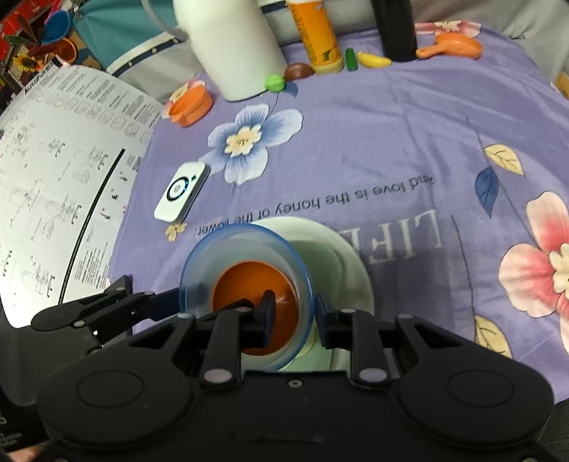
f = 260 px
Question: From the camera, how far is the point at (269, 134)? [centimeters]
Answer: 35.9 cm.

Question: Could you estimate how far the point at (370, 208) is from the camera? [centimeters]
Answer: 25.3 cm.

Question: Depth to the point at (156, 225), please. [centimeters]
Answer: 36.1 cm.

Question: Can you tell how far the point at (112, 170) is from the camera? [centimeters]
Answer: 46.1 cm.

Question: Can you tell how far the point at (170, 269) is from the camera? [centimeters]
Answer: 31.2 cm.

